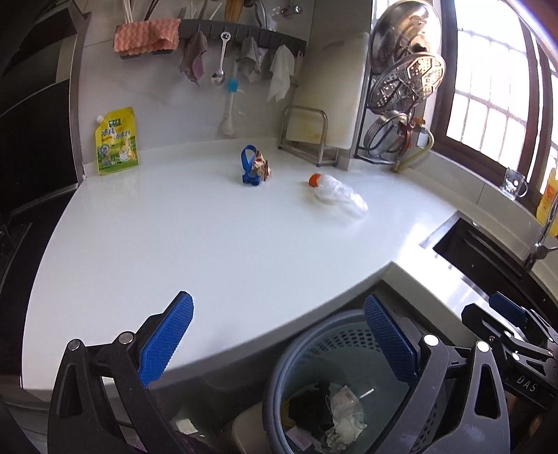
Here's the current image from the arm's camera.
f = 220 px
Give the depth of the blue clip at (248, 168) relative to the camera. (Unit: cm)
43.1
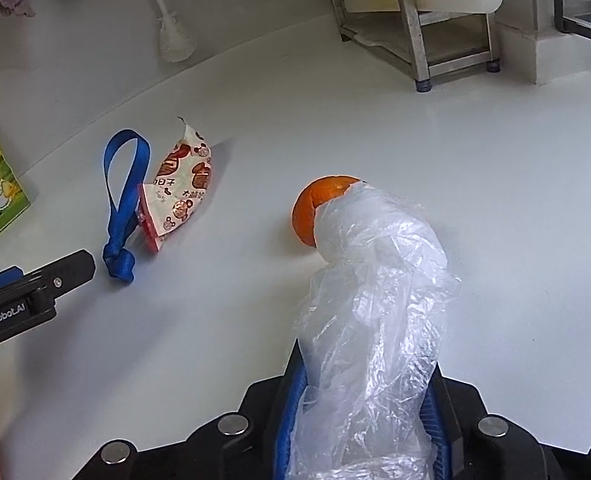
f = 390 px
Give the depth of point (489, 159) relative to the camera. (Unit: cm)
20.7
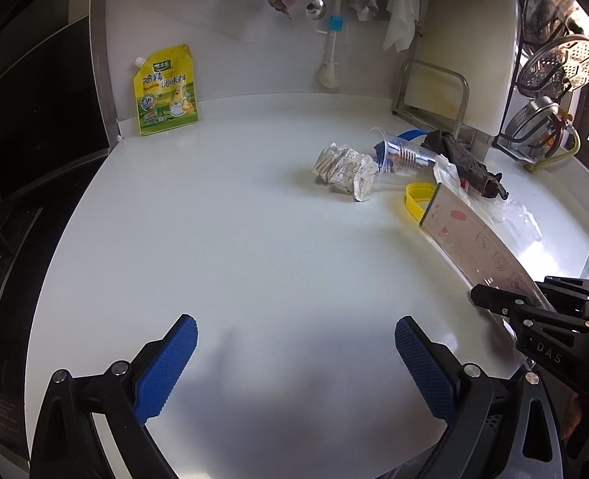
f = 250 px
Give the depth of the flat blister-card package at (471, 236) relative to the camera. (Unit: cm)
17.1
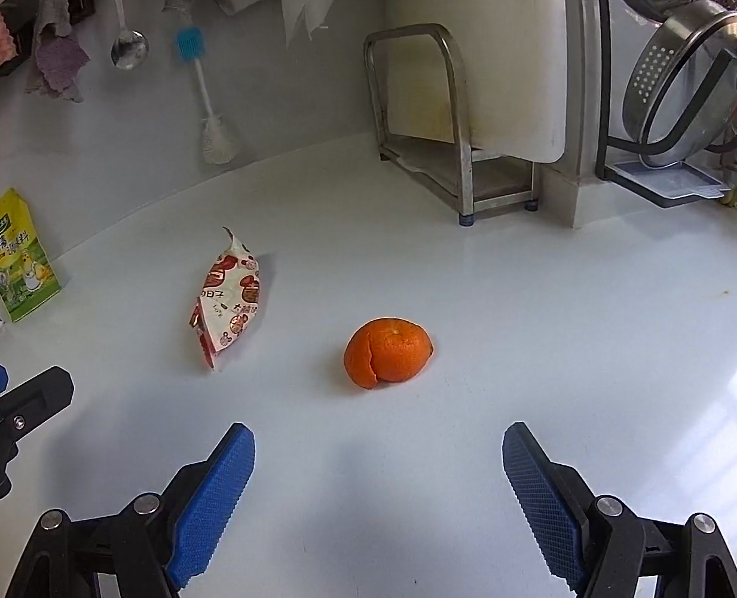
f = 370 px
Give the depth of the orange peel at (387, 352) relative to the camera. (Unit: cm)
17.6
